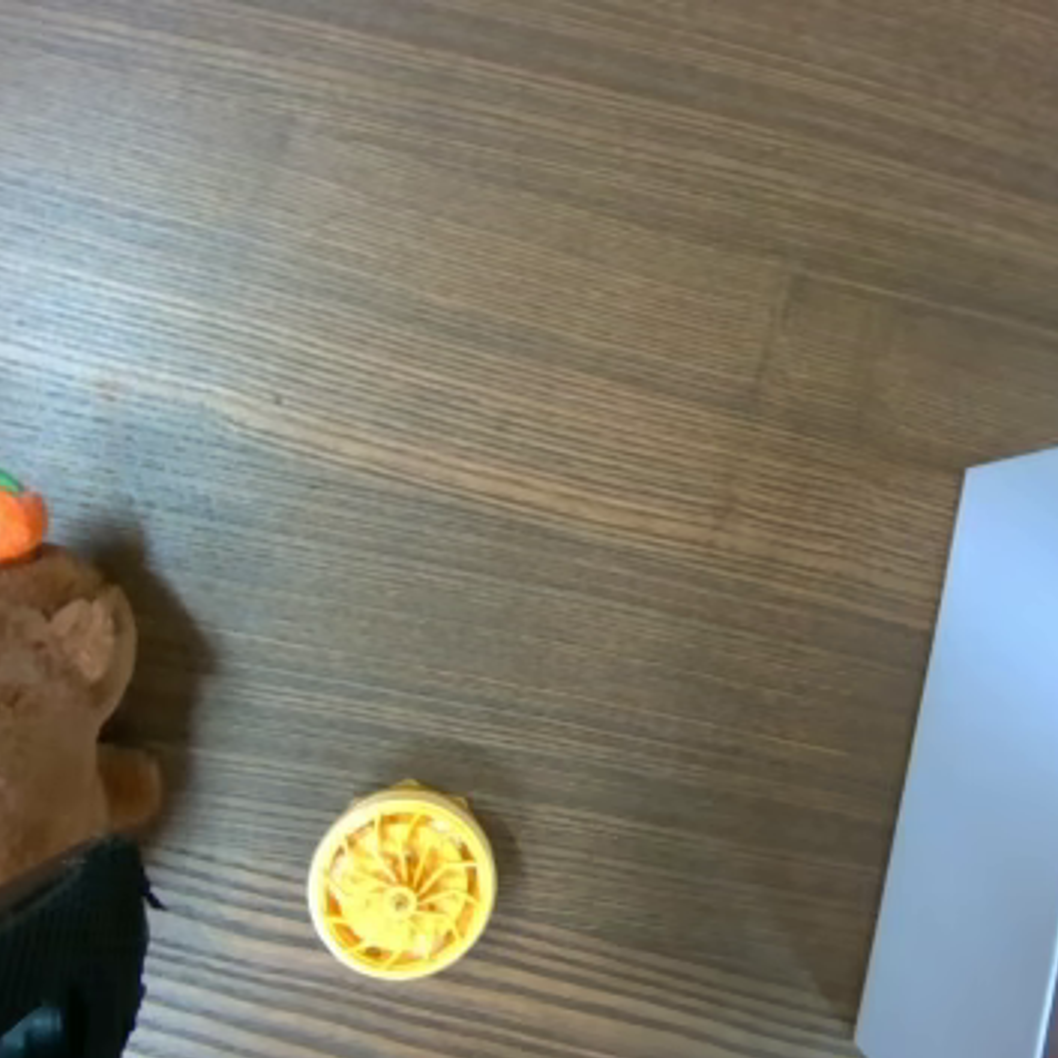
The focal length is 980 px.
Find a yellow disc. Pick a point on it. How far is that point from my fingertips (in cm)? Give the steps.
Where the fingertips would meet: at (609, 886), depth ≈ 9.5 cm
Yellow disc: at (400, 864), depth ≈ 26.8 cm
Ahead = object depth - fingertip depth = 26.8 - 9.5 = 17.3 cm
Right of the fingertips ≈ -5.9 cm
Down from the fingertips ≈ 5.5 cm
Distance = √(ahead² + right² + down²) = √(17.3² + (-5.9)² + 5.5²) = 19.1 cm
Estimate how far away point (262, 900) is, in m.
0.288
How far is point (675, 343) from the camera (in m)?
0.313
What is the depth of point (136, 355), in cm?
29.0
